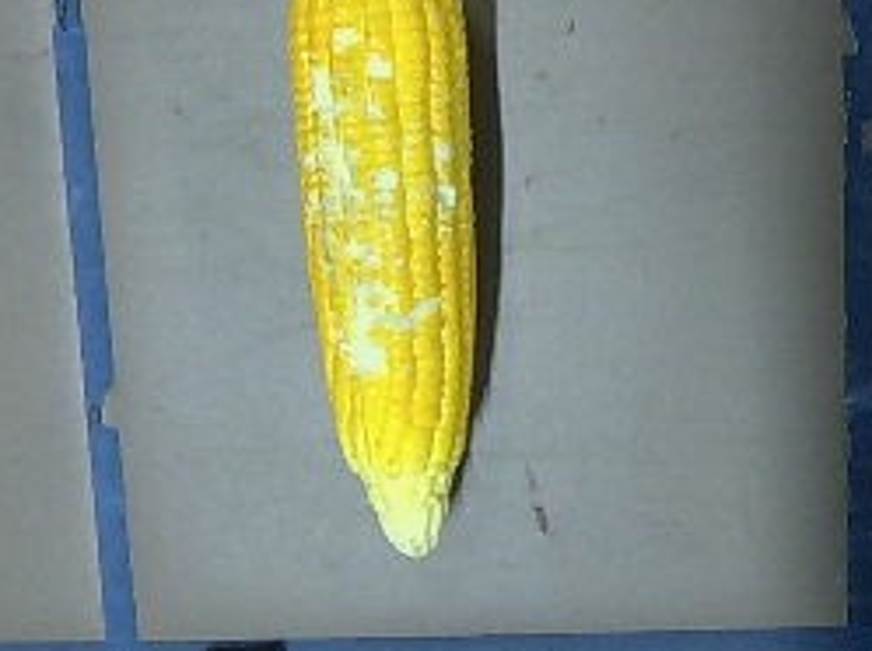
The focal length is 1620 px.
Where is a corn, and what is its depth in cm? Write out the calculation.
Pixel: (376, 26)
Endpoints: (311, 258), (475, 250)
Size in pixels = √((475 − 311)² + (258 − 250)²) = 164 px
True size ≈ 4.6 cm
Depth = focal length × true size ÷ size in pixels = 1620 × 4.6 ÷ 164 = 45.4 cm
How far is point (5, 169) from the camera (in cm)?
49.4
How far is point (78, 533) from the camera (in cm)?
51.5
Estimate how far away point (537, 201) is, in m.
0.495
